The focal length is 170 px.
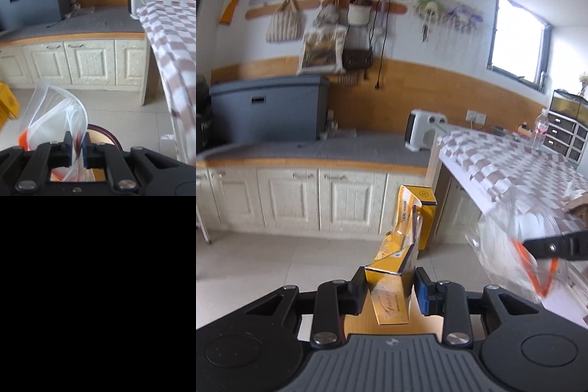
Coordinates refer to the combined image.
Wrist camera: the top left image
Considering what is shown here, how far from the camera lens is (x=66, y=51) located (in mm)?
1153

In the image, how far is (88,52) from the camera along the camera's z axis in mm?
1139

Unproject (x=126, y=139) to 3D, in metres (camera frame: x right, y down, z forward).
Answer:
(0.179, 0.256, 1.032)

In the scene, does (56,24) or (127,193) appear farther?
(56,24)

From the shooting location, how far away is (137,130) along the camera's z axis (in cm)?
106.6

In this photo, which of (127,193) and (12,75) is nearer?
(127,193)

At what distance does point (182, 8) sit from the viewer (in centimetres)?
56.2

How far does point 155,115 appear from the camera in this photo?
1.14 metres

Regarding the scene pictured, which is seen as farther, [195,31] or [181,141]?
[195,31]

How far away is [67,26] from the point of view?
1.10m

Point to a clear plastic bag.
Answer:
(52, 111)

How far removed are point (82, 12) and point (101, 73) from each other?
55.3 centimetres

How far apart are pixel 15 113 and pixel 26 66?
47.38 inches

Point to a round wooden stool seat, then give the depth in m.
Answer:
(102,136), 0.493 m

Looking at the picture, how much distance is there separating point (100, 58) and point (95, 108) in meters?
0.36

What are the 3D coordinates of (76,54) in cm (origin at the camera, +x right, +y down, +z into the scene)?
(-14.5, -30.3, 116.5)

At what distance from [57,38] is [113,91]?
1.946ft

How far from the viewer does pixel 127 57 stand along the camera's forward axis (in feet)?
3.69
